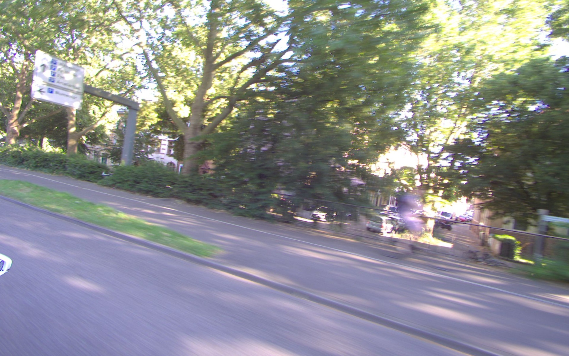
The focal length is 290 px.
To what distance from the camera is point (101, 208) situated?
893 centimetres

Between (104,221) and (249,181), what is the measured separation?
16.4ft

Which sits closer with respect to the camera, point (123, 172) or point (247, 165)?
point (247, 165)

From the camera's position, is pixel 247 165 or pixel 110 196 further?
pixel 110 196

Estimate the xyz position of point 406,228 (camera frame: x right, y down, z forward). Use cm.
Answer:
(278, 95, 673)

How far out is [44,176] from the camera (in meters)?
17.0

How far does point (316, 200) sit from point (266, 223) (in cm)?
242

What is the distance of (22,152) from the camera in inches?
843

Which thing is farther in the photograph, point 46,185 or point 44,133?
point 44,133

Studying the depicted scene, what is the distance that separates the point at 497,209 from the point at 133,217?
2103 centimetres

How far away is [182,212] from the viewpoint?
10268 mm

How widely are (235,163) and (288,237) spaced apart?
463cm

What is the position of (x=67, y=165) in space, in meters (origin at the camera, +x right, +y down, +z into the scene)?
(-14.07, -1.25, 18.83)

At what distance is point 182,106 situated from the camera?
25936 mm

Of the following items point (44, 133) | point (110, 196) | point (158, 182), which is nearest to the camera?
point (110, 196)

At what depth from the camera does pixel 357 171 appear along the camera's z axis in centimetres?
1030

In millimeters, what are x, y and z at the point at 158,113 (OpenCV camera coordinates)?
(-12476, -6850, 28636)

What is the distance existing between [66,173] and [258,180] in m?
15.2

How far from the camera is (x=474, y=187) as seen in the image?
48.9ft

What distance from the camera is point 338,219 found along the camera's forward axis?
1040 cm

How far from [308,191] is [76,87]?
469 inches

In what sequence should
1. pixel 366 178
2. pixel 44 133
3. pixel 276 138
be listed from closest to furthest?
pixel 366 178
pixel 276 138
pixel 44 133

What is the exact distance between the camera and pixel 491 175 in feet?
49.6
